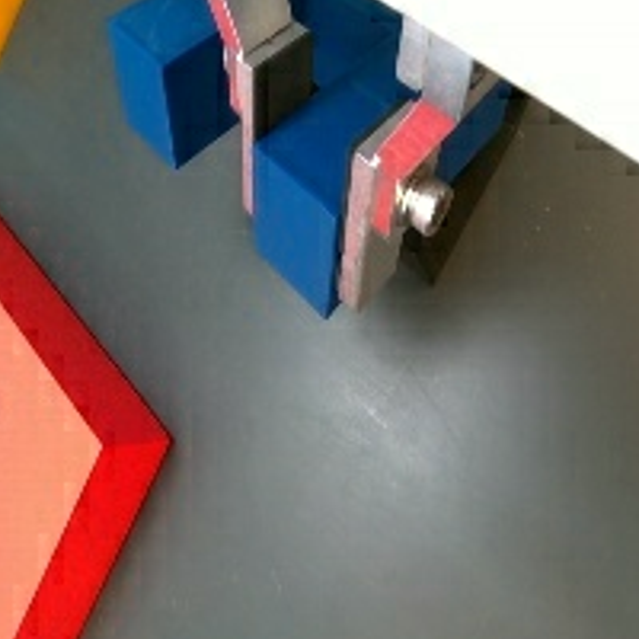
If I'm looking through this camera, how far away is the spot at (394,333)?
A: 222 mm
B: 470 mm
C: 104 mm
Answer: A
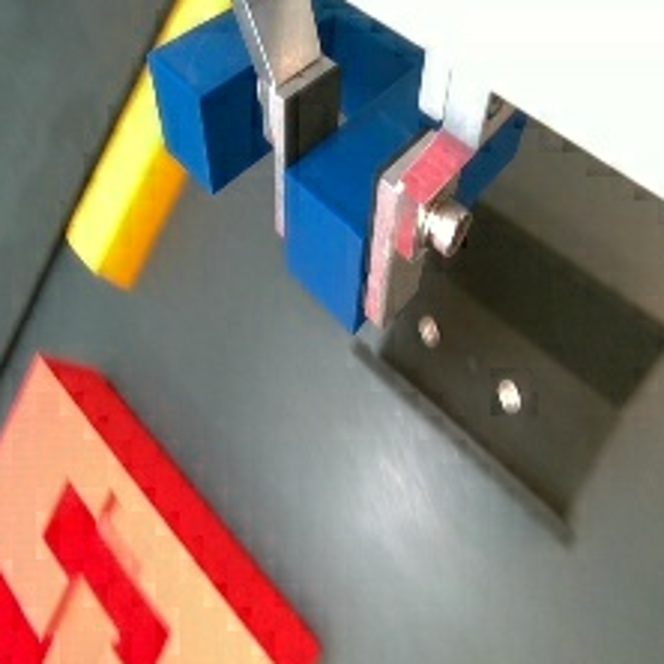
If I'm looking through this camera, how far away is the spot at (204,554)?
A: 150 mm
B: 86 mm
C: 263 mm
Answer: C
